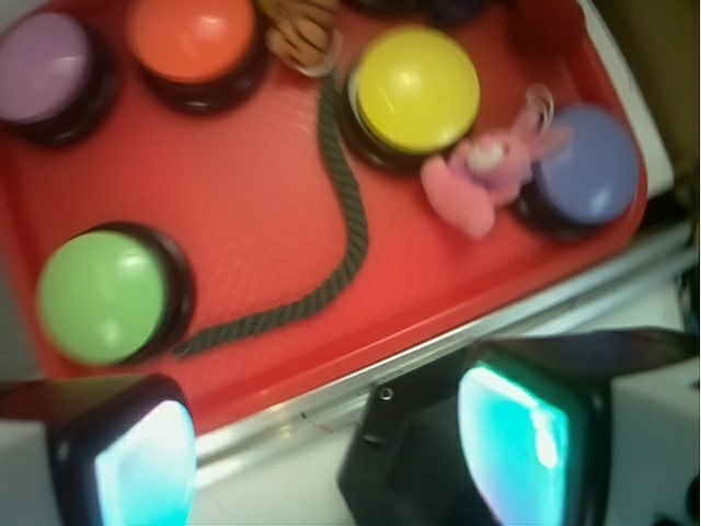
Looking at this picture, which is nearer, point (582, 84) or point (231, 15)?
point (231, 15)

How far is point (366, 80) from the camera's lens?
0.659ft

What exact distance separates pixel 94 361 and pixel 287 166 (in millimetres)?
157

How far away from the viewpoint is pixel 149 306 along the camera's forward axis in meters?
0.191

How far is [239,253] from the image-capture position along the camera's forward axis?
22.5 centimetres

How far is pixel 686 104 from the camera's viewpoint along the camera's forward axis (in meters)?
0.240

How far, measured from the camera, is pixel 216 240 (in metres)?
0.224

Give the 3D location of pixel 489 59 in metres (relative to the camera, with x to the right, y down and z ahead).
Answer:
(0.107, -0.143, 0.239)

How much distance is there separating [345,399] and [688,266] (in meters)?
0.266

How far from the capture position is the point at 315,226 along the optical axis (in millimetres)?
227

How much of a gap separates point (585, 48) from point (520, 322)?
0.201 meters

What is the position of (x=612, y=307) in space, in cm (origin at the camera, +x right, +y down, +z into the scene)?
(19.1, 2.7, 23.4)

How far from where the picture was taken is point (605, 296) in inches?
9.17

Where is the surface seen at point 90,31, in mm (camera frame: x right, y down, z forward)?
(-150, -147, 205)

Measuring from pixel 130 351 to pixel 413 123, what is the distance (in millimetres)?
199

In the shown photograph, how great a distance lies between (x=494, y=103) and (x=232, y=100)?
0.174m

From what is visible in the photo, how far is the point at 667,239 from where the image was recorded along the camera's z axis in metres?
0.240

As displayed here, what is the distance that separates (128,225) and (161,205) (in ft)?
0.079

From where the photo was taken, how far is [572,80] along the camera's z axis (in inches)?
9.69
